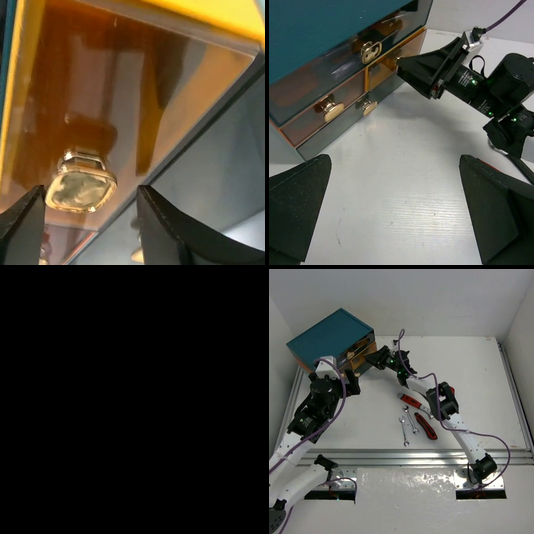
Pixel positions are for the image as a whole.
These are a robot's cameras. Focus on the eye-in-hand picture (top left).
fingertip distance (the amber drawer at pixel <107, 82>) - 6 cm
